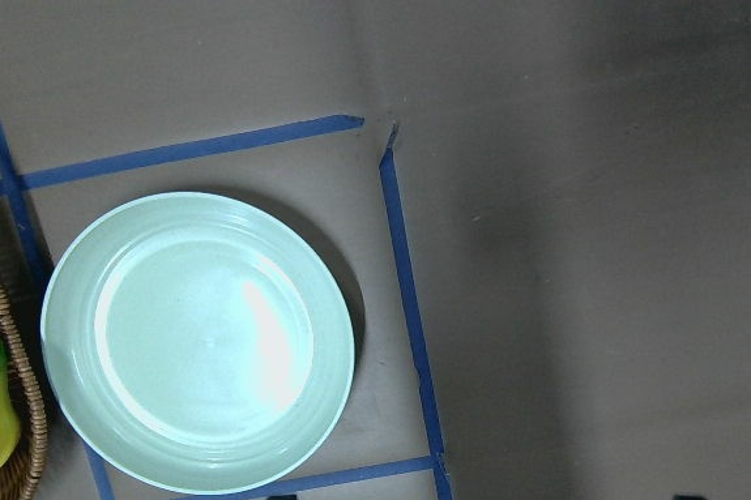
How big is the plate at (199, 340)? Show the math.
Actual span ~ 19.6 cm
Edges: (42, 342), (353, 342)
Apparent span = 353 - 42 = 311 px
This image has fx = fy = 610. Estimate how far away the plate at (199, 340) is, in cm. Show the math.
Depth = focal length * actual span / apparent span = 610 * 19.6 / 311 = 38.4 cm
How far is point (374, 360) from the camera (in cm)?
41.9
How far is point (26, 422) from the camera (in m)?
0.402
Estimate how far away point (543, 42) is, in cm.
37.2
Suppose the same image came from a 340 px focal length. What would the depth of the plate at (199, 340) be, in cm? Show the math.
Depth = focal length * actual span / apparent span = 340 * 19.6 / 311 = 21.4 cm
